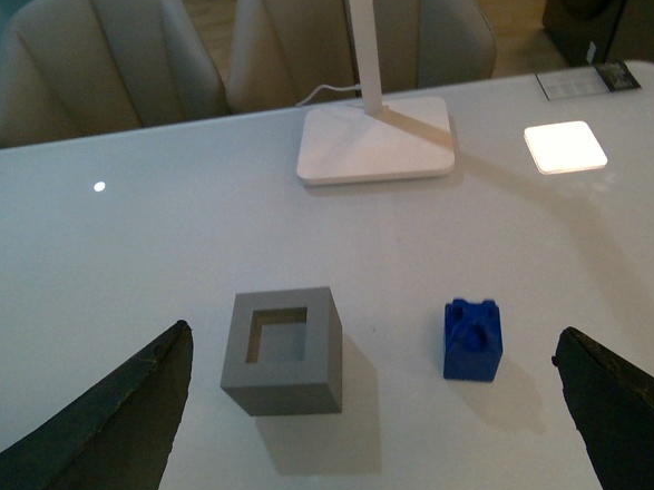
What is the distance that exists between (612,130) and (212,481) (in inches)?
25.80

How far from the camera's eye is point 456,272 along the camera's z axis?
1.630ft

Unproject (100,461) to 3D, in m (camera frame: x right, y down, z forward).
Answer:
(-0.034, 0.033, 0.068)

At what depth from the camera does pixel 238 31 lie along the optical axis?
0.79m

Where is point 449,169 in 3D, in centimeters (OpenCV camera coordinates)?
(16.3, -10.0, 58.6)

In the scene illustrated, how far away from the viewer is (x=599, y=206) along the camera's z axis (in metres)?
0.53

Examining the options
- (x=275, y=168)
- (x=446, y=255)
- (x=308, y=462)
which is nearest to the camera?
(x=308, y=462)

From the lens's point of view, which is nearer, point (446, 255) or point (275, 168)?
point (446, 255)

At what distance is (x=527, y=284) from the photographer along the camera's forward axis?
18.64 inches

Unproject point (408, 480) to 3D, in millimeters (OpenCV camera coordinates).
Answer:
(69, 200, 373)

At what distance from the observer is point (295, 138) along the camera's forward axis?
70.6 cm

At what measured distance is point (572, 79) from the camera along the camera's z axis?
2.250 ft

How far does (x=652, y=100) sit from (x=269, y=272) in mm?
602

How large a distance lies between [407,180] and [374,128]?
0.10m

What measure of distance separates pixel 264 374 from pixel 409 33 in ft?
2.32

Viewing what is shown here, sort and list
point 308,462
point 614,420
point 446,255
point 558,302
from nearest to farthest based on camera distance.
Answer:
point 614,420
point 308,462
point 558,302
point 446,255

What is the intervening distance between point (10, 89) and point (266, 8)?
51.7cm

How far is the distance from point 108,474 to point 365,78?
608 millimetres

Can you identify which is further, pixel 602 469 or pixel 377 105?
pixel 377 105

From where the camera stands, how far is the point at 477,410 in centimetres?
39.9

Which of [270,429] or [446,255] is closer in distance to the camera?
[270,429]

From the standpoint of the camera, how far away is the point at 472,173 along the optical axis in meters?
0.60

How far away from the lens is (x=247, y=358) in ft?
1.25
